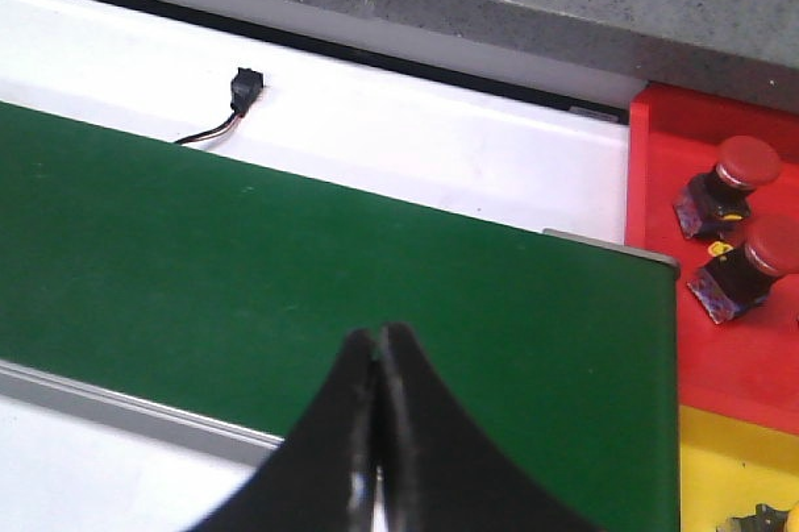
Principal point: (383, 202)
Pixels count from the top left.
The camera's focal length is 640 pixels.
Q1. Tell me the x, y, z offset in inches from the gripper's fingertips to the red button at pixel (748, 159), along camera axes x right, y down, z forward.
A1. 8.7, -2.3, 10.9

